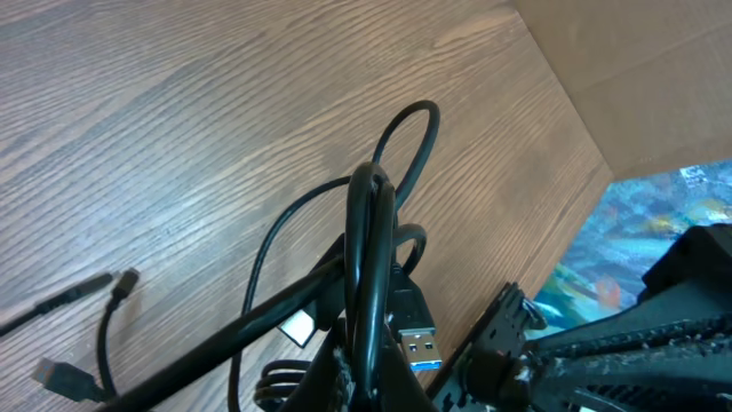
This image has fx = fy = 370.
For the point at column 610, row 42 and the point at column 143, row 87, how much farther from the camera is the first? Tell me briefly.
10.2 in farther.
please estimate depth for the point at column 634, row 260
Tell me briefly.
About 35.0 in.
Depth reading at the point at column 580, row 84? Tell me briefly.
Maybe 28.3 in.
